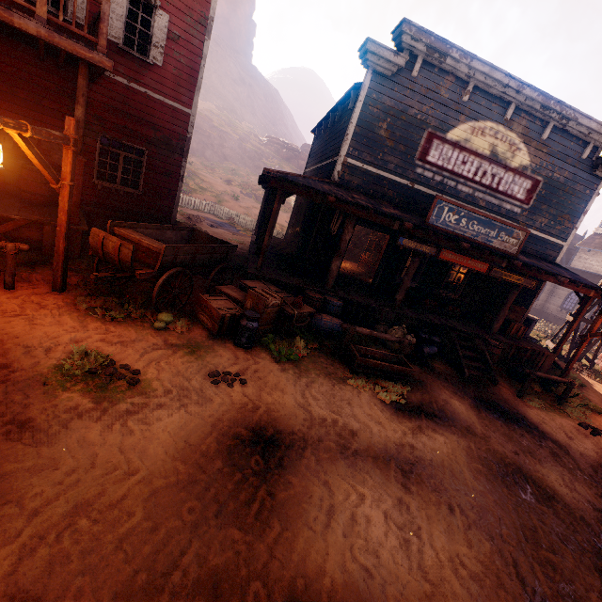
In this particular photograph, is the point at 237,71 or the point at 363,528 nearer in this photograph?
the point at 363,528

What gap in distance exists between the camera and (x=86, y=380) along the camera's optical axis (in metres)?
4.31

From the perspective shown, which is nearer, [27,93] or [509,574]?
[509,574]

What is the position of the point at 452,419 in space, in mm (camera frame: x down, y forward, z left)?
(2596, 6566, -3314)

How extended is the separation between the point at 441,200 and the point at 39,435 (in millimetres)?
9939

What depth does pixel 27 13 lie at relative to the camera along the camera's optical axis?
7637 millimetres

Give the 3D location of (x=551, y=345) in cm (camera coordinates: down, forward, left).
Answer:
(233, 1567, -1305)

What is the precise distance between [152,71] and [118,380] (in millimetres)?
10033

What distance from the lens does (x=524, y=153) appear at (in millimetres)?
10672

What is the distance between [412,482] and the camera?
448cm

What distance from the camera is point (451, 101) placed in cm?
977

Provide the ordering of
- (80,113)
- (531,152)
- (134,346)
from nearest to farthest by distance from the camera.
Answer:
(134,346) < (80,113) < (531,152)

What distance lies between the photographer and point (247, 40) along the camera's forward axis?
2889 inches

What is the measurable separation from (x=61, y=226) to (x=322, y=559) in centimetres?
700

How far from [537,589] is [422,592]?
163 cm

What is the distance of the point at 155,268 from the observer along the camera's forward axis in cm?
632

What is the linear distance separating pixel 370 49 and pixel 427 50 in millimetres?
1823

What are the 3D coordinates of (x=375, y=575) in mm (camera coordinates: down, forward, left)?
(2829, 3105, -772)

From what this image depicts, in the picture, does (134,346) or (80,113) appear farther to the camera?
(80,113)

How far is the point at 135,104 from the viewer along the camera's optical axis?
964 centimetres

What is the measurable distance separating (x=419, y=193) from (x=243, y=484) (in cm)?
1046

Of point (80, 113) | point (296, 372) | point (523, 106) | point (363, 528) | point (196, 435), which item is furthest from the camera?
point (523, 106)

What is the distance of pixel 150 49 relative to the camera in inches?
364
